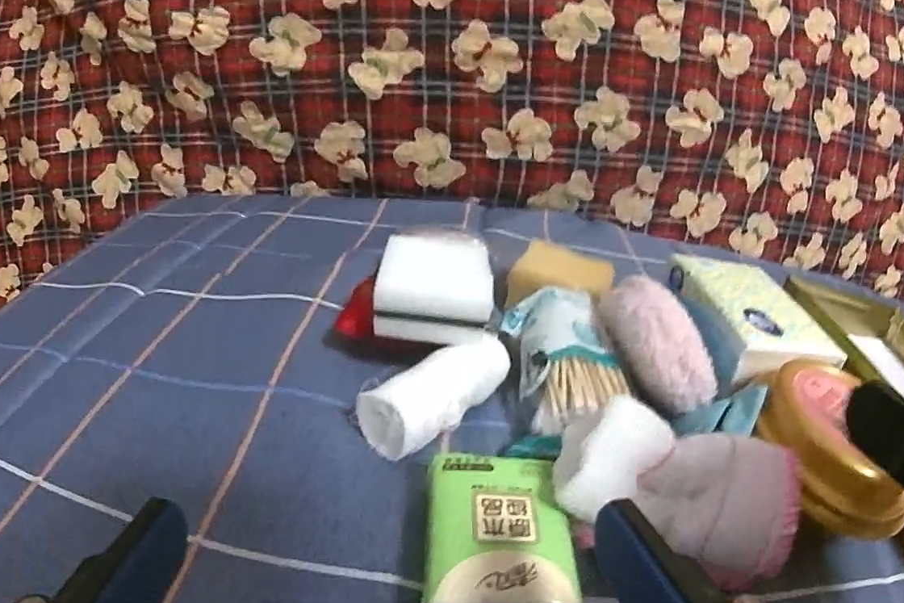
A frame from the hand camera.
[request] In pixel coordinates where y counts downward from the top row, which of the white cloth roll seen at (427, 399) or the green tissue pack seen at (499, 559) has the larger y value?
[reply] The green tissue pack
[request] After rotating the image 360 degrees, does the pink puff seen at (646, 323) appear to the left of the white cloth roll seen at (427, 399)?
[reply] No
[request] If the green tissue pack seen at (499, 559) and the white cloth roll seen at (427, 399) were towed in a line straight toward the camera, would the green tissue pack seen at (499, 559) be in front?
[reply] Yes
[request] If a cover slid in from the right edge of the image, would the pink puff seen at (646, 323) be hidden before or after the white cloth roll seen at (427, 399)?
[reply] Before
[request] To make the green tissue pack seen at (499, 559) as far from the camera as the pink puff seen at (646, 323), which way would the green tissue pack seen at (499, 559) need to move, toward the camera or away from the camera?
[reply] Away from the camera
